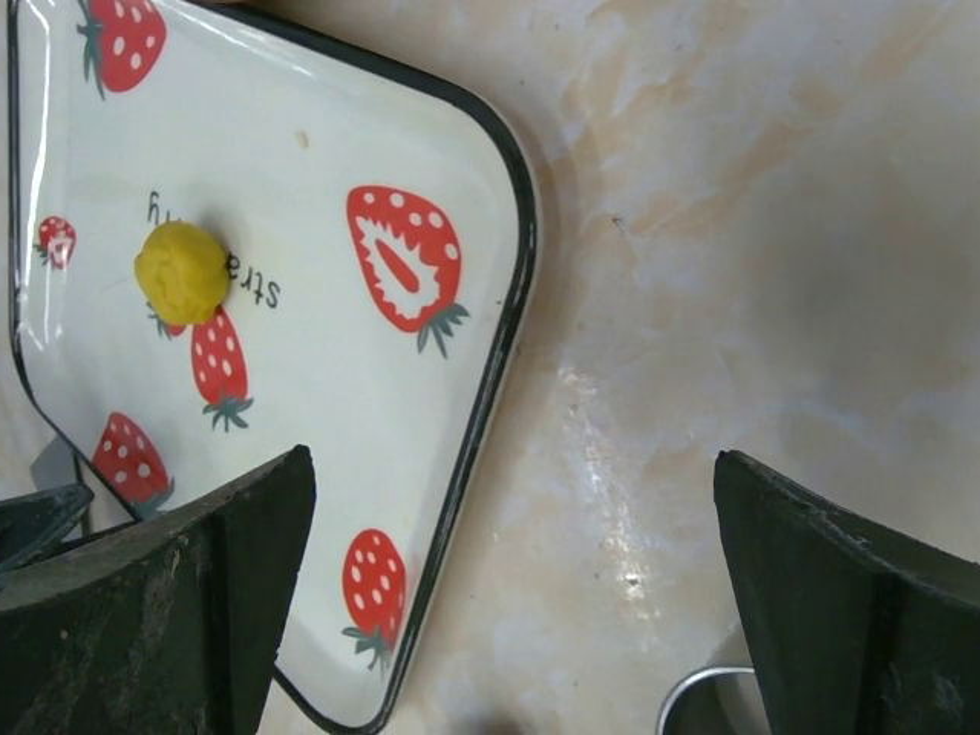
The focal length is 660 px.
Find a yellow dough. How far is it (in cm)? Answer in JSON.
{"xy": [181, 274], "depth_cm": 28.0}
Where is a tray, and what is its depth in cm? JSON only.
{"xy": [199, 115], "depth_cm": 28.7}
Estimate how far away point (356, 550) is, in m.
0.273
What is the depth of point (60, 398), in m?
0.427
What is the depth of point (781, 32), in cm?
15.5
